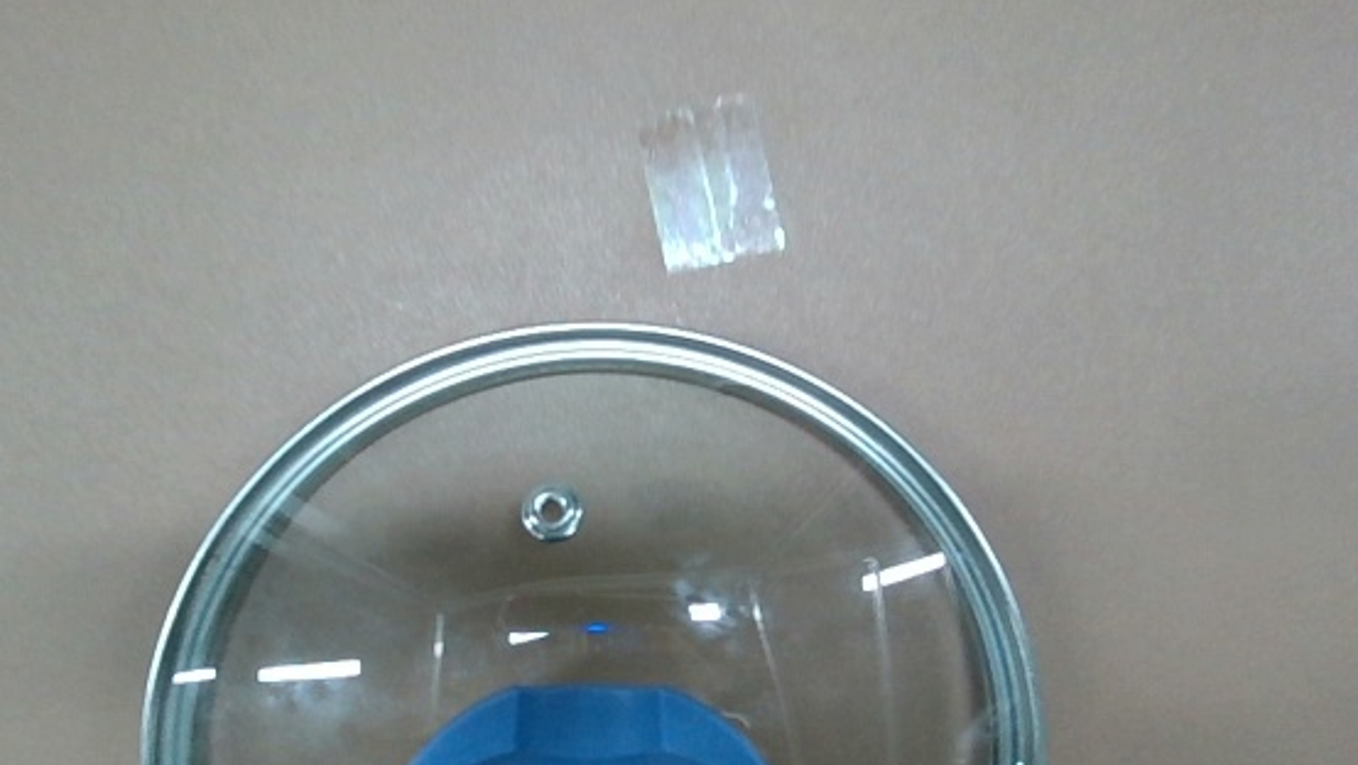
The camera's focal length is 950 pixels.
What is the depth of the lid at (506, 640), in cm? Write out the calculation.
Real span: about 16.3 cm
Edges: (166, 630), (1031, 657)
Apparent span = sqrt((1031 - 166)^2 + (657 - 630)^2) = 865 px
Distance = focal length * real span / apparent span = 950 * 16.3 / 865 = 17.9 cm
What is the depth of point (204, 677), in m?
0.173
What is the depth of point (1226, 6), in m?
0.185
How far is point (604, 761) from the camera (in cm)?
12.5
